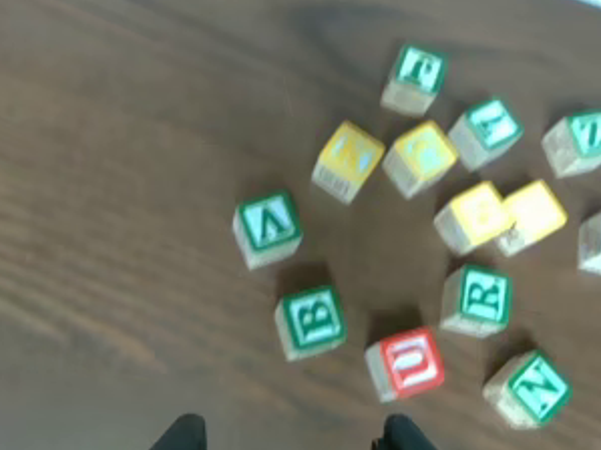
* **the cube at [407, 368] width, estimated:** 3.8 centimeters
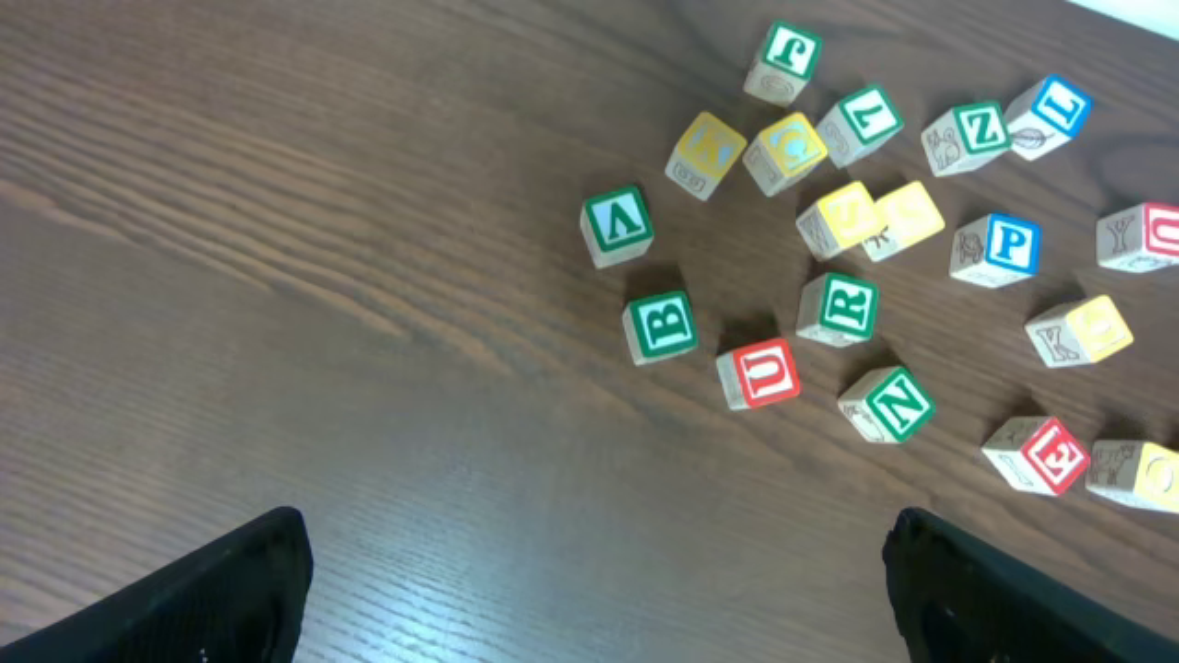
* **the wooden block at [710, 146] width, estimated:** 3.0 centimeters
